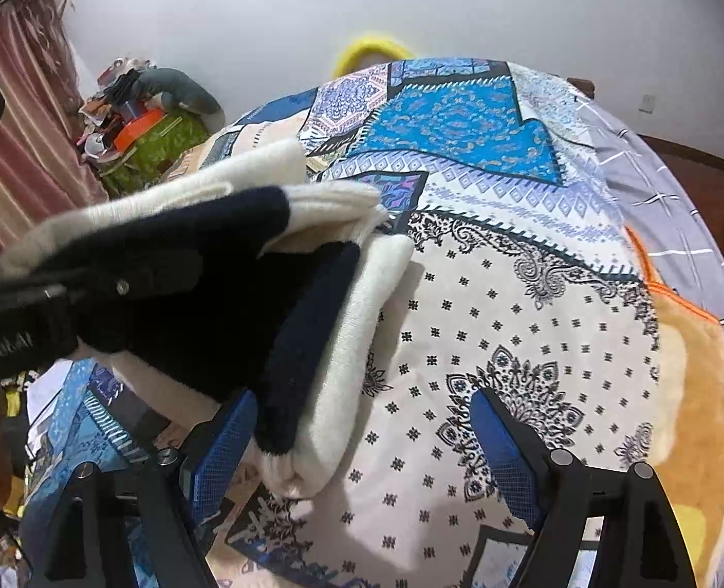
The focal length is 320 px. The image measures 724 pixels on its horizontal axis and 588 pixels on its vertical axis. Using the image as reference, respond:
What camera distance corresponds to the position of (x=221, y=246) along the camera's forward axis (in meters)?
0.113

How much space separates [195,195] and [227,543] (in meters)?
0.166

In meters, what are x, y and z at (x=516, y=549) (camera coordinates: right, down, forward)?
(0.087, 0.140, 0.118)

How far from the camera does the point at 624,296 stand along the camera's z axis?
0.190 meters

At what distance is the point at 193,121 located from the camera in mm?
1375

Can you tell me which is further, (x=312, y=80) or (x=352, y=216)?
(x=312, y=80)

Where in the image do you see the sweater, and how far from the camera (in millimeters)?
(330, 341), 154 millimeters

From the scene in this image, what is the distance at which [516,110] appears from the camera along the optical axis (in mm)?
344

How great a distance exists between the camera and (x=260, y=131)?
0.576 metres

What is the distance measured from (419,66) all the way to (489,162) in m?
0.333

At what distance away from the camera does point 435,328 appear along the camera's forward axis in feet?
0.653

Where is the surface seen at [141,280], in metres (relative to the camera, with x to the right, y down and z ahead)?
(-0.076, -0.006, 0.090)

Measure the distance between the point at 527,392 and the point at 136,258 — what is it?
0.220 metres

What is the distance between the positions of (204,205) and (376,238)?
0.103 meters

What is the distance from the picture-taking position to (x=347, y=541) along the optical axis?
0.114 m

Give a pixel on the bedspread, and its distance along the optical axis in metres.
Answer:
[525, 331], 0.196 metres

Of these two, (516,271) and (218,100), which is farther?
(218,100)

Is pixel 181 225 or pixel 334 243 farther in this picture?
pixel 334 243

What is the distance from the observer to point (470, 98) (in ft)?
1.331
